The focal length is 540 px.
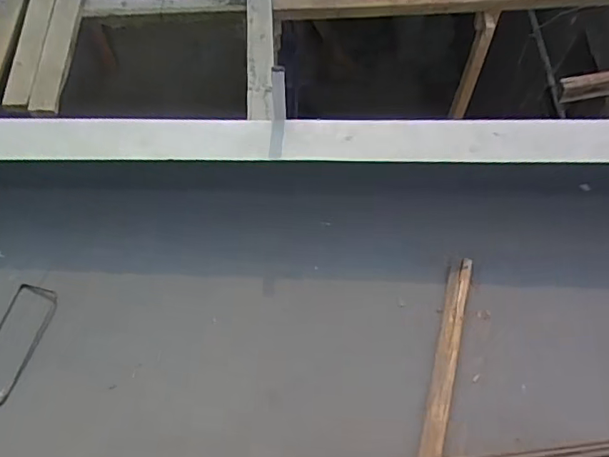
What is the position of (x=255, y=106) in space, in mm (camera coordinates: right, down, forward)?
(-177, -439, 1948)

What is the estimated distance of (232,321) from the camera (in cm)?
140.9

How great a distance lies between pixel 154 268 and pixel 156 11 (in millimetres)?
1558

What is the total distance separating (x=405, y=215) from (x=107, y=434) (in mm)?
925

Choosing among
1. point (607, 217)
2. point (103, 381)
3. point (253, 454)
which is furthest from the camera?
point (607, 217)

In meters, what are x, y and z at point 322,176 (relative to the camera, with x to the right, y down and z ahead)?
(0.046, -0.137, 1.422)

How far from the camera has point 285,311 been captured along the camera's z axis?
1420mm

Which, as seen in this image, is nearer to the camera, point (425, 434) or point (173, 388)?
point (425, 434)

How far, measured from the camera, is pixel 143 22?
8.211 ft

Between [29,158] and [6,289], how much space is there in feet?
1.114

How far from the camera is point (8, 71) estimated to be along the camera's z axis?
2.165 metres

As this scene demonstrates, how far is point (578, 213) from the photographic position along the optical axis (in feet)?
4.936

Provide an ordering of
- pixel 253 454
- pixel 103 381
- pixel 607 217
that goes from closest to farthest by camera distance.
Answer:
pixel 253 454
pixel 103 381
pixel 607 217

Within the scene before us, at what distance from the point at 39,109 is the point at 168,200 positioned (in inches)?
40.19

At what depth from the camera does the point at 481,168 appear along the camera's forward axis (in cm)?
146.2

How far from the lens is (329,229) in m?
1.429

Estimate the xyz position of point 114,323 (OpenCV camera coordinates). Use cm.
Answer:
(-47.8, 24.0, 135.9)

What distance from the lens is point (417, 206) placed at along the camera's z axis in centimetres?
144.2

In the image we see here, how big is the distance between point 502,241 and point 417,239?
0.244 metres

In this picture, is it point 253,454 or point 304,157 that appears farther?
point 304,157

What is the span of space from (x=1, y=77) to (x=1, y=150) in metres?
0.939

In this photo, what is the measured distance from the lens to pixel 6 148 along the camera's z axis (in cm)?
139.4

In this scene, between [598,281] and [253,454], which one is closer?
[253,454]
